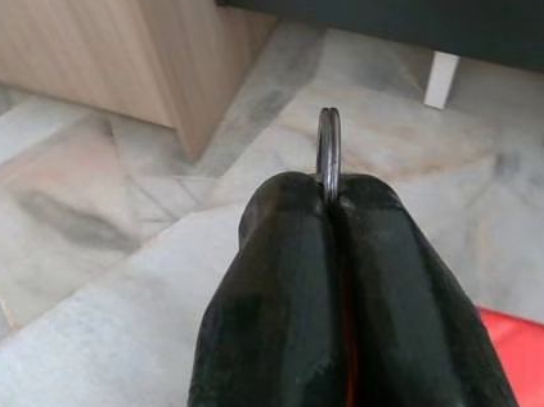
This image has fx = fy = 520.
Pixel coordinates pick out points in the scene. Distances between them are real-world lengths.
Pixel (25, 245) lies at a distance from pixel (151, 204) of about 211 millimeters.
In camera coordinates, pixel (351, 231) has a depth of 74 millimeters.
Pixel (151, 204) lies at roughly 887 millimeters from the camera.
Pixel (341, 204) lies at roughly 81 millimeters from the camera.
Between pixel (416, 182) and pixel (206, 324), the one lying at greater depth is pixel (416, 182).
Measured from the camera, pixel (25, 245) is 869 millimeters away.
